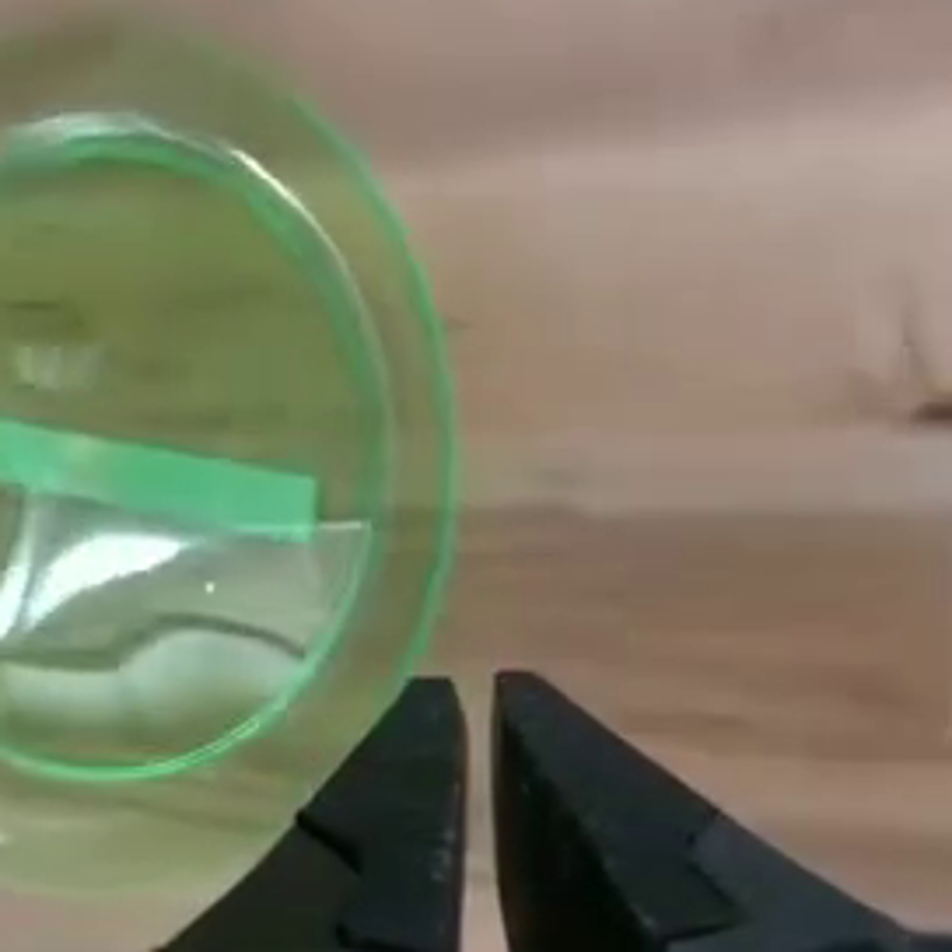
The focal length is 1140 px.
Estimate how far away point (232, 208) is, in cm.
20.8
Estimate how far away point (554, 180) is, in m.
0.187
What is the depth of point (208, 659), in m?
0.214
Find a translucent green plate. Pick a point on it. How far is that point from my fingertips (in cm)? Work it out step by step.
Where the fingertips would meet: pixel (477, 724), depth ≈ 10.9 cm
Translucent green plate: pixel (89, 498), depth ≈ 22.1 cm
Forward = object depth - fingertip depth = 22.1 - 10.9 = 11.2 cm
Right of the fingertips ≈ -6.4 cm
Down from the fingertips ≈ -2.5 cm
Distance = sqrt(forward^2 + right^2 + down^2) = sqrt(11.2^2 + (-6.4)^2 + (-2.5)^2) = 13.1 cm
